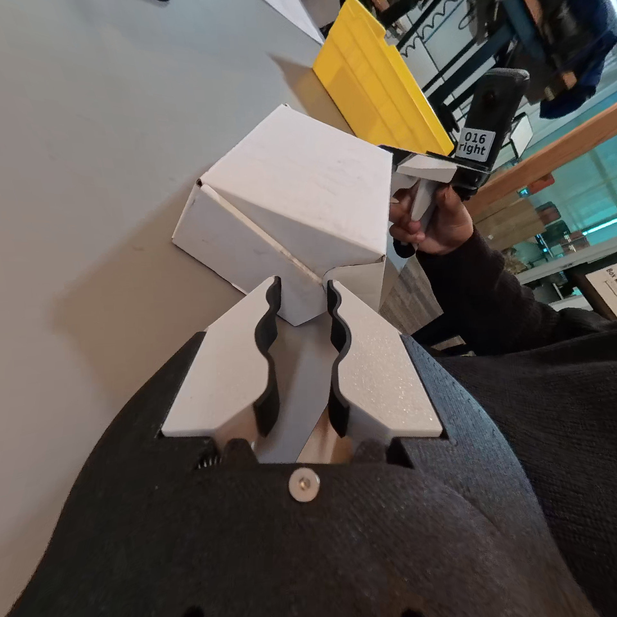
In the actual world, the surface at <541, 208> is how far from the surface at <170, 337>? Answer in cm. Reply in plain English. Just about 683.6 cm.
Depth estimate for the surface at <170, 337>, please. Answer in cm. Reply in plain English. It's about 14.3 cm away.
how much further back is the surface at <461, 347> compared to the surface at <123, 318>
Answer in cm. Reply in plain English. That's about 38.3 cm.
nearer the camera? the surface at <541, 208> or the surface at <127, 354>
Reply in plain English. That's the surface at <127, 354>.
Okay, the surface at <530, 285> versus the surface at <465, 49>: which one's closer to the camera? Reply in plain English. It's the surface at <465, 49>.
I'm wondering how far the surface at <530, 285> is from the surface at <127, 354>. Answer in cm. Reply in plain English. Estimated: 615.5 cm.
